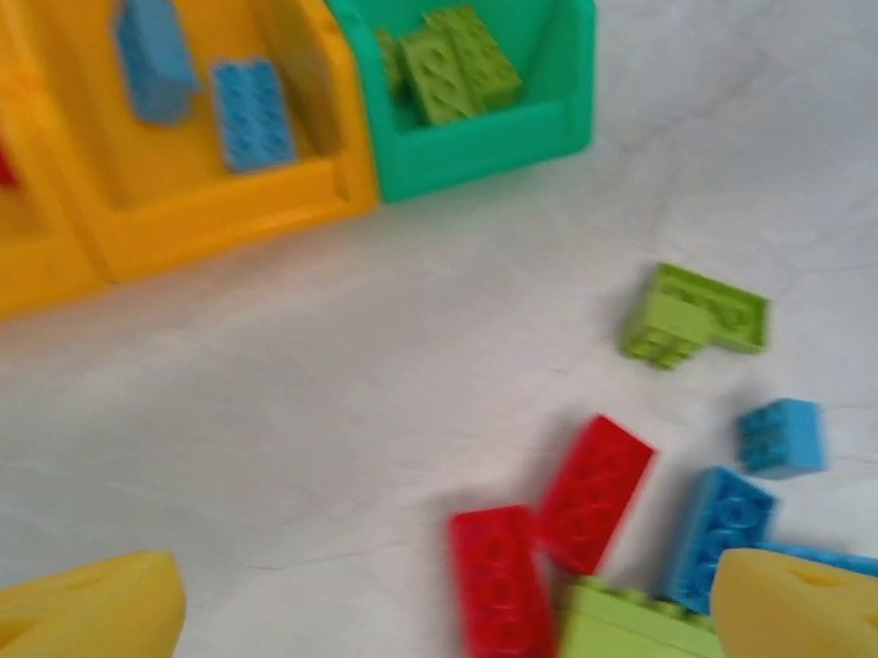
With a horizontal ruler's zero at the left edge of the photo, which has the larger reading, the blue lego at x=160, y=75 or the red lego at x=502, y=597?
the red lego
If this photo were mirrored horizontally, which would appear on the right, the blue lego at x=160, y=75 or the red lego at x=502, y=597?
the blue lego
